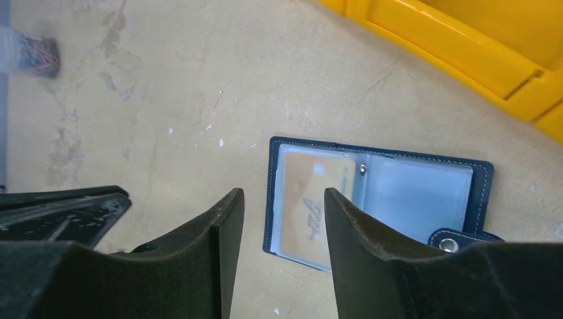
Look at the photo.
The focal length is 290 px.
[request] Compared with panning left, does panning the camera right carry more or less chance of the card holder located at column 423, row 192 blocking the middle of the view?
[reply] more
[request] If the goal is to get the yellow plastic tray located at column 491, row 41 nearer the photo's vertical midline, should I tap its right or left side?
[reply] right
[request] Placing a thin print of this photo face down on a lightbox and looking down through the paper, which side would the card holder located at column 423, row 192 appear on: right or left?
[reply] left
